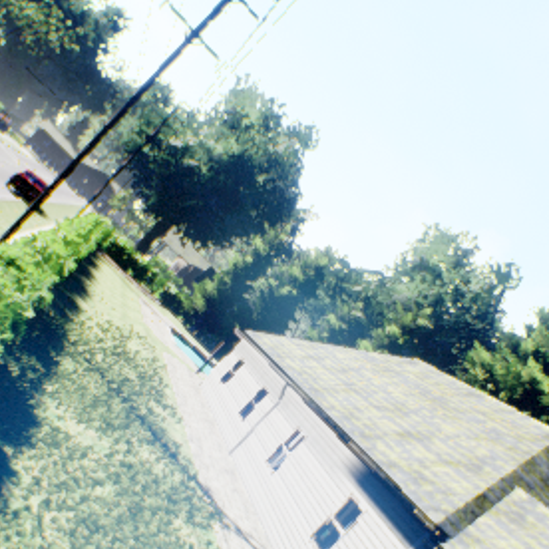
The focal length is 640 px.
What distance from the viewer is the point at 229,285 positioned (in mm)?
55254

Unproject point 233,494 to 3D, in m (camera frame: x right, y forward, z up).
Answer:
(-1.15, 17.31, -6.28)

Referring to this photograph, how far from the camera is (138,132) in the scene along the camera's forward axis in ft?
242

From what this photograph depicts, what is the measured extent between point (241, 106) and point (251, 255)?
986 inches

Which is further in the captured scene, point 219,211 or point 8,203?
point 219,211

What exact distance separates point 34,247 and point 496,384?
45.6m

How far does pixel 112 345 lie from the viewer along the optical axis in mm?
22070

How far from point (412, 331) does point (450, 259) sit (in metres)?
10.3

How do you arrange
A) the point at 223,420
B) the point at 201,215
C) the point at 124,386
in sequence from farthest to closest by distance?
the point at 201,215 → the point at 223,420 → the point at 124,386

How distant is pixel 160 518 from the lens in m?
11.2

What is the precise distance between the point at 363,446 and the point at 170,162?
5630cm

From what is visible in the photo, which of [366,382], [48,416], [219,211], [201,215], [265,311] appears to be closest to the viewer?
[48,416]

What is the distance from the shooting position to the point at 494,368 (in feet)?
173

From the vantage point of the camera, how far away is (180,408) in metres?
22.0

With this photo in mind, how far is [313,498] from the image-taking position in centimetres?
1587

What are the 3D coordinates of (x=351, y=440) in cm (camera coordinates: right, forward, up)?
(203, 1623, -442)

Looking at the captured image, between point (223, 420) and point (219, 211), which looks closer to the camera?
point (223, 420)

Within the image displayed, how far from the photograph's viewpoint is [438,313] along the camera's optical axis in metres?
70.0

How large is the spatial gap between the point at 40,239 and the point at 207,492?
7.83 m

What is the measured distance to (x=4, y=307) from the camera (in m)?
7.86

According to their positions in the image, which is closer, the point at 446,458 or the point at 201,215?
the point at 446,458

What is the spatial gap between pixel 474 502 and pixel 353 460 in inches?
145

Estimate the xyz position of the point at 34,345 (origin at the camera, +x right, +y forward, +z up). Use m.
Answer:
(-5.59, 14.90, -1.73)
